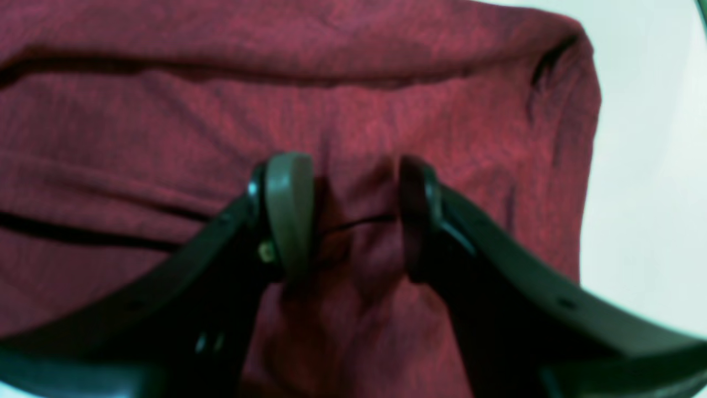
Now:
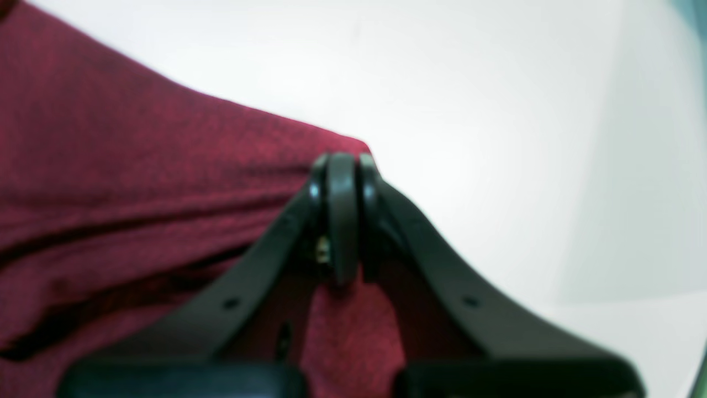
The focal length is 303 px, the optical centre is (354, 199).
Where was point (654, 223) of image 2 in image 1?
out of view
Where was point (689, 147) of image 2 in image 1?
out of view
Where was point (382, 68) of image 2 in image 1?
out of view
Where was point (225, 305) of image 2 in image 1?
on the gripper
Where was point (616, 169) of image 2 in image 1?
out of view
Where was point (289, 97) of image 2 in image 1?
out of view
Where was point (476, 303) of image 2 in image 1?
on the gripper
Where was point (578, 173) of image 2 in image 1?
out of view
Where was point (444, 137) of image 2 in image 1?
out of view
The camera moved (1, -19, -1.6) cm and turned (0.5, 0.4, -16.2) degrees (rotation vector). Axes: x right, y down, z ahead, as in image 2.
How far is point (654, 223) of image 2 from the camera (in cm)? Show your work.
Match in image 1: out of view, so can't triangulate
Depth by eye ~ 20.7 cm
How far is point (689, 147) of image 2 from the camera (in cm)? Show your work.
Match in image 1: out of view, so can't triangulate
Depth by eye ~ 22.6 cm
